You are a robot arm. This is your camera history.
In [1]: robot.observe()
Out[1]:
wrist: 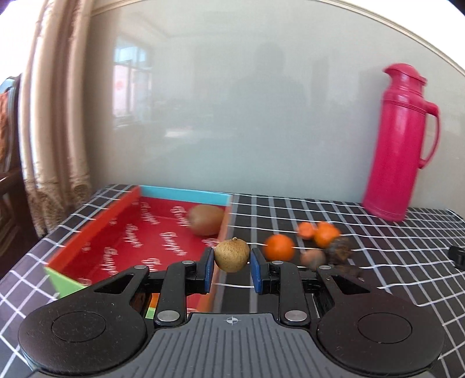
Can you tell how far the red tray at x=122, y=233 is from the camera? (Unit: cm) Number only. 31.3
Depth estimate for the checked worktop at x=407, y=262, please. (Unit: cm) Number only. 28.4
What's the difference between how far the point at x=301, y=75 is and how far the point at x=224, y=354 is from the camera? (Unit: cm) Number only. 39.2
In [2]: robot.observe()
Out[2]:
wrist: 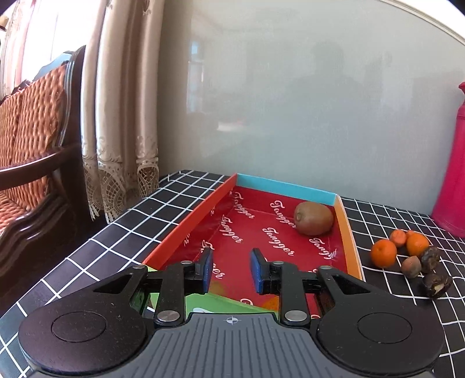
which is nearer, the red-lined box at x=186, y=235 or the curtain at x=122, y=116 red-lined box
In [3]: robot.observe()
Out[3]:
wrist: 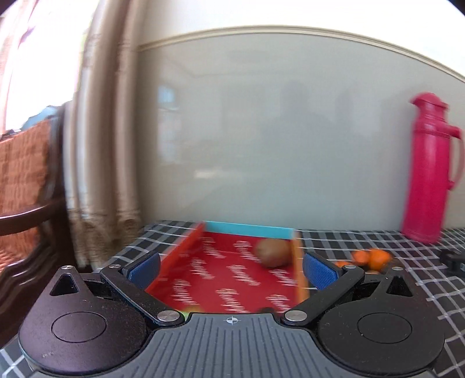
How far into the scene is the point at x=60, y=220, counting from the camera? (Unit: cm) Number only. 50.7
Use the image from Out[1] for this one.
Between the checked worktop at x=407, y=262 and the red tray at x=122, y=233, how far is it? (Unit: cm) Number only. 49.3
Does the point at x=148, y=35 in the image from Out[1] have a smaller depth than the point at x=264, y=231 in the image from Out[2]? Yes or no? No.
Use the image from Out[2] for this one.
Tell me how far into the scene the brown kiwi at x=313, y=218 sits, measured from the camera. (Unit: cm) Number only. 28.2
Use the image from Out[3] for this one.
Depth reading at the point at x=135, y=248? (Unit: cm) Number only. 39.9
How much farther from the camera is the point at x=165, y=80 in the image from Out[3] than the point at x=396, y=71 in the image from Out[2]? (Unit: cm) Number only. 21.4
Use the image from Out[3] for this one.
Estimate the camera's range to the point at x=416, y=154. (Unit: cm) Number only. 39.8
